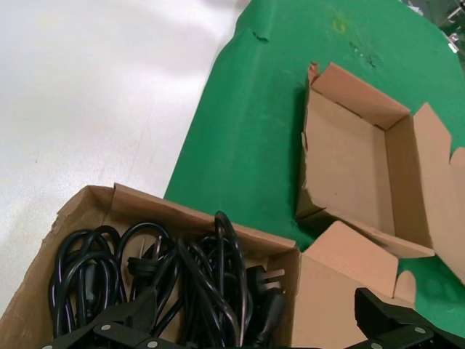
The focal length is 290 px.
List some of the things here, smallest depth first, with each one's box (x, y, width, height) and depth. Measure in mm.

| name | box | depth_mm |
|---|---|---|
| brown cardboard box | [0, 185, 415, 164] | 282 |
| green mat | [166, 0, 299, 337] | 358 |
| brown cardboard box | [296, 64, 138, 193] | 453 |
| brown cardboard box | [414, 104, 51, 180] | 505 |

